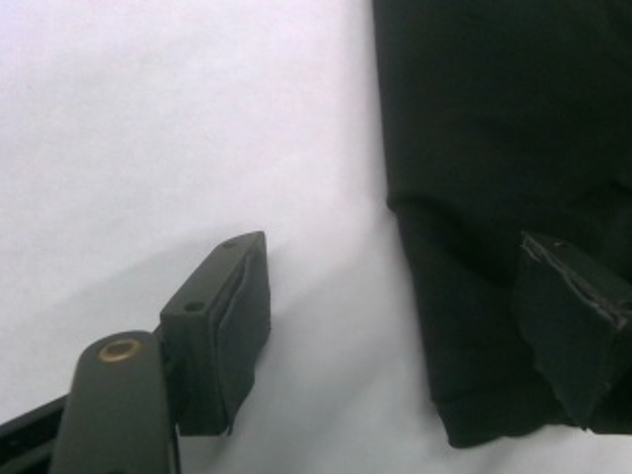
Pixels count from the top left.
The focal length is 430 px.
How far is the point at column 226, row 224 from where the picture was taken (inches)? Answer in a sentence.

The point at column 226, row 224 sits 4.5 inches from the camera.

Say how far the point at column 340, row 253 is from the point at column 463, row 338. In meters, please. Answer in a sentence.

A string stretched from the point at column 340, row 253 to the point at column 463, row 338 would measure 0.040 meters.

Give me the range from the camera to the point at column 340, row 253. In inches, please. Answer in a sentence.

The point at column 340, row 253 lies at roughly 4.7 inches from the camera.

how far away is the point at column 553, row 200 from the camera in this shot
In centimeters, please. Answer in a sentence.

Measured from the camera, the point at column 553, row 200 is 14.2 centimeters away.

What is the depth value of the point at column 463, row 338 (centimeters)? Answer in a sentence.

From where the picture was taken, the point at column 463, row 338 is about 10.0 centimeters away.

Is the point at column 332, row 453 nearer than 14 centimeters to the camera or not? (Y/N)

Y

